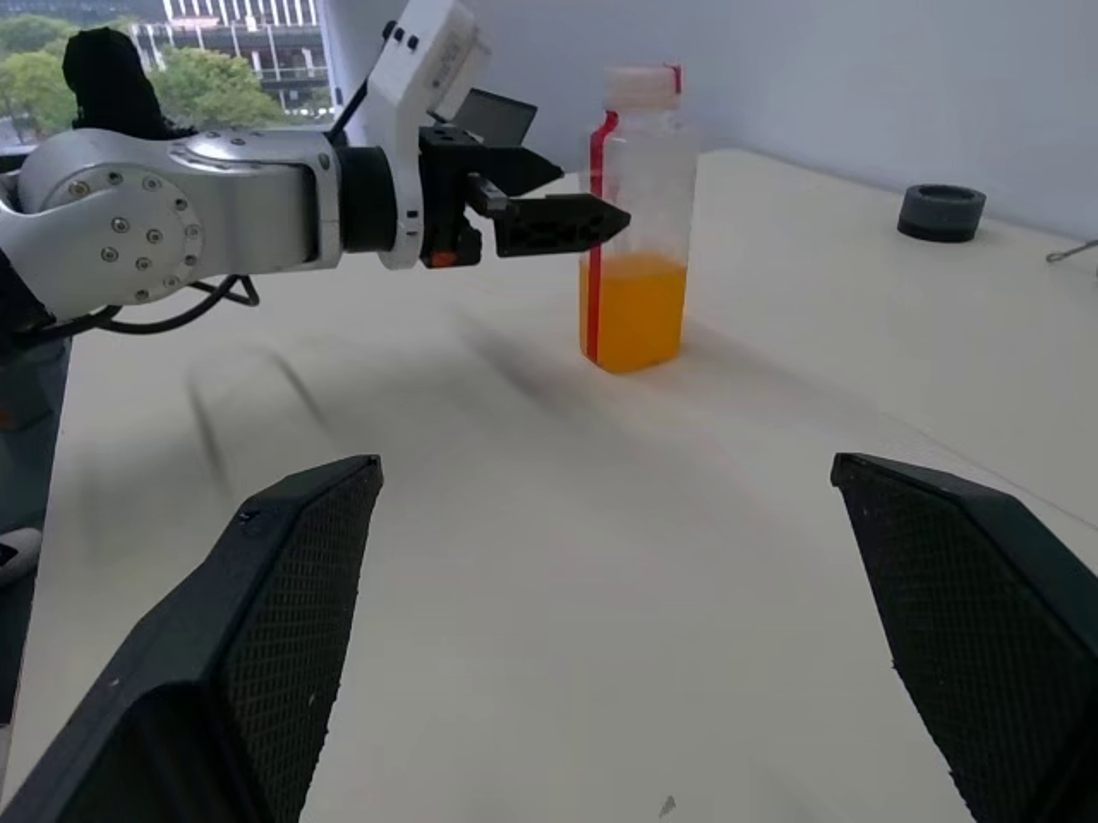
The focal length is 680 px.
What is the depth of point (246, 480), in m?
0.311
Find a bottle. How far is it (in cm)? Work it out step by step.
Pixel: (639, 223)
Endpoints: (623, 373), (651, 68)
Size in the image = √((651 − 623)² + (373 − 68)²) = 306 px
Physical size ≈ 15.9 cm
Distance = focal length × physical size ÷ size in the image = 680 × 15.9 ÷ 306 = 35.3 cm
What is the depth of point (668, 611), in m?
0.244
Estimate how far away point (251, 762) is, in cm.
6.2
